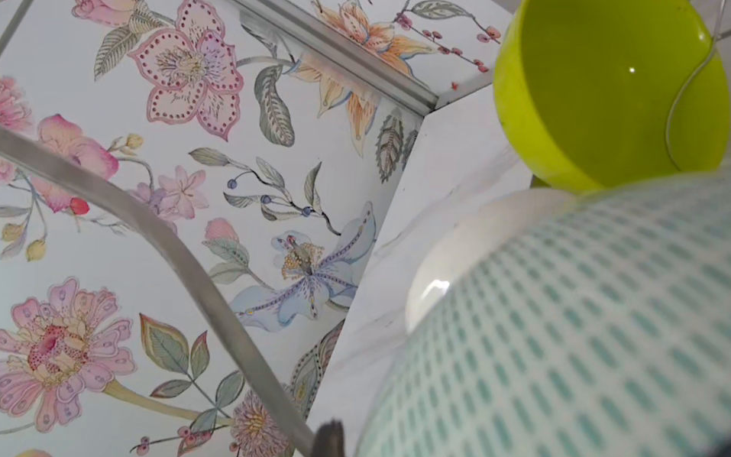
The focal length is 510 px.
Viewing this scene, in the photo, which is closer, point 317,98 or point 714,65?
point 714,65

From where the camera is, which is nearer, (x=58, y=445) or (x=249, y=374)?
(x=249, y=374)

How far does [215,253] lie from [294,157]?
0.515ft

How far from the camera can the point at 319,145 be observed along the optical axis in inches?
27.80

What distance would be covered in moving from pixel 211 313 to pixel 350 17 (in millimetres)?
513

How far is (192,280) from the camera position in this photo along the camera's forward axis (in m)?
0.210

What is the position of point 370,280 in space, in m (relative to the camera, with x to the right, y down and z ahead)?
(0.005, 0.054, 0.625)

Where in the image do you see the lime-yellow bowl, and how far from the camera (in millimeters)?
(600, 66), 251 millimeters

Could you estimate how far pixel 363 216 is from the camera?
72.9cm

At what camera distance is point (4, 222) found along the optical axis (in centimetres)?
58.4

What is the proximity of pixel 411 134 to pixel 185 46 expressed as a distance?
33.4 cm

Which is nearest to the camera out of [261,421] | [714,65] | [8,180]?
[714,65]

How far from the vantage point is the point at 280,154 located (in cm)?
68.9

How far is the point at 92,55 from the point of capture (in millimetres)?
609

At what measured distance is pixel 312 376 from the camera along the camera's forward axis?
706mm

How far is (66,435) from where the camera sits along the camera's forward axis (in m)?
0.610

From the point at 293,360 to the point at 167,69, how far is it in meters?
0.389

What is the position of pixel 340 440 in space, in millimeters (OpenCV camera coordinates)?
(-4, 32, 90)
